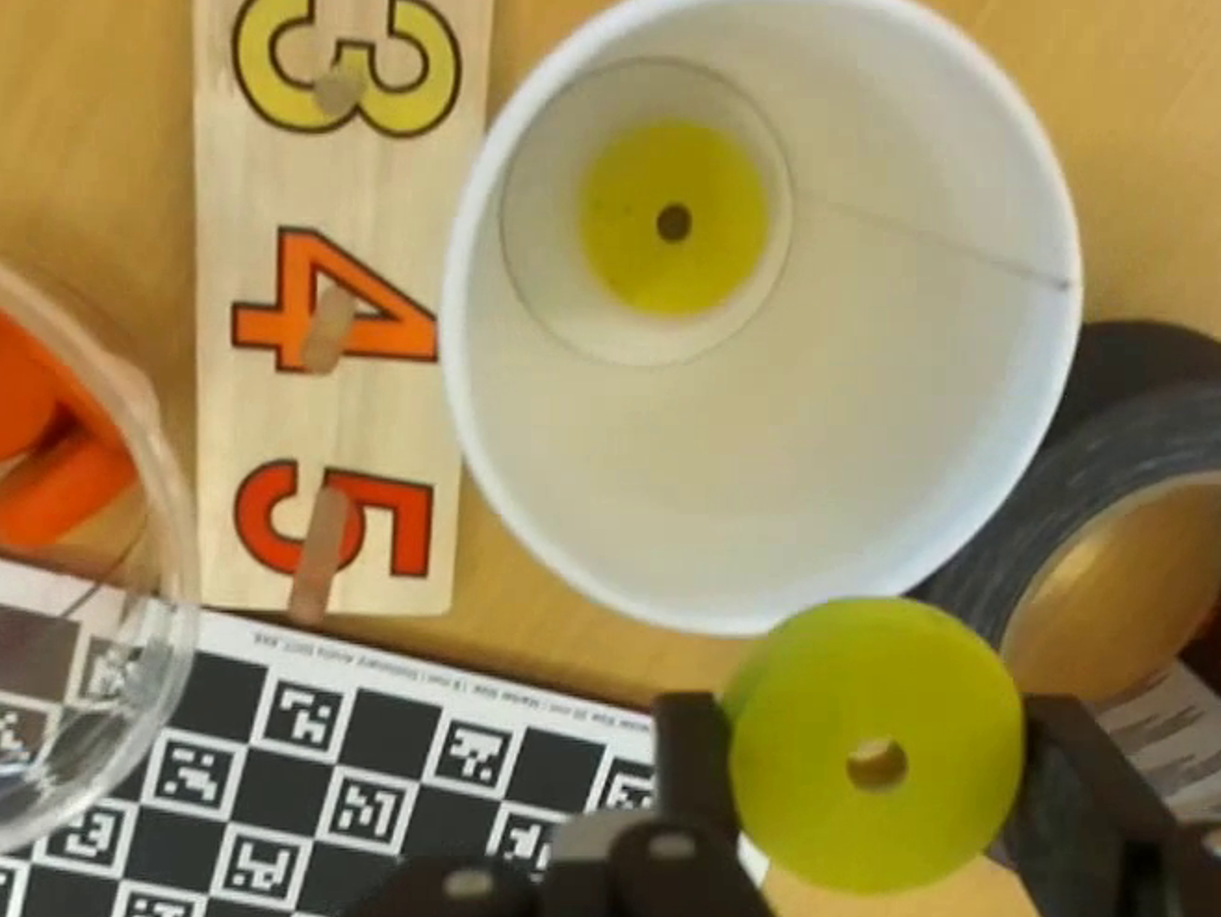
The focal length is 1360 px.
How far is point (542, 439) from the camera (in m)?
0.23
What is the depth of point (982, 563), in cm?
27.0
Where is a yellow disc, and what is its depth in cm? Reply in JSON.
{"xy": [631, 257], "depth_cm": 27.6}
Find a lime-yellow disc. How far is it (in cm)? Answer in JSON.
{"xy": [874, 684], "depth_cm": 16.5}
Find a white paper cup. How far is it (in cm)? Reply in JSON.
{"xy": [899, 348], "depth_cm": 23.2}
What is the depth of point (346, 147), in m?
0.26
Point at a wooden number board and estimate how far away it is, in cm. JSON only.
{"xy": [360, 424], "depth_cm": 27.8}
